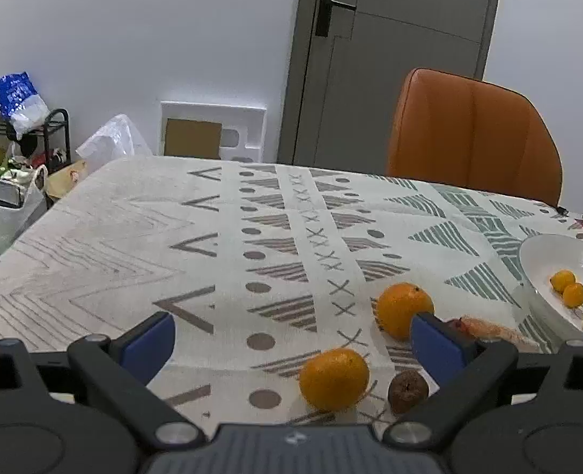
Is the surface at [307, 78] less than 1 meter away from where the picture was taken? Write 1 for yes and 0 for no. 0
Is the surface at [347, 270] or the surface at [420, 390] the nearer one? In the comparison between the surface at [347, 270] and the surface at [420, 390], the closer to the camera is the surface at [420, 390].
Work out which of the surface at [74, 218] and the surface at [426, 60] is closer to the camera. The surface at [74, 218] and the surface at [426, 60] differ in depth, and the closer of them is the surface at [74, 218].
What distance is there between the surface at [273, 49] and the surface at [347, 270]? Use meters. A string stretched from the surface at [273, 49] to the surface at [347, 270] would measure 1.45 meters.
